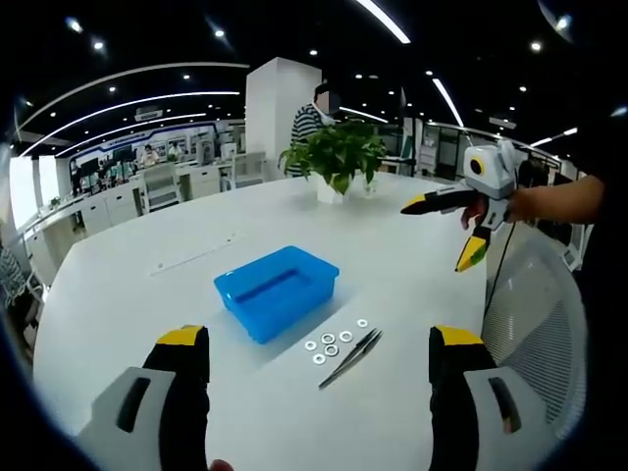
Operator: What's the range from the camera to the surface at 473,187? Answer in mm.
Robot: Around 246 mm.
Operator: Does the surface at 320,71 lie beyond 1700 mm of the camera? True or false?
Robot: True.
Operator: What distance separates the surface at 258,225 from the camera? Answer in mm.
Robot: Around 620 mm.
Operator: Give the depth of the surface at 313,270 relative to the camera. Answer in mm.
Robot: Around 367 mm.
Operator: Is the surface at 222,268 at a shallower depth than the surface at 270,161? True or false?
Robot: True.
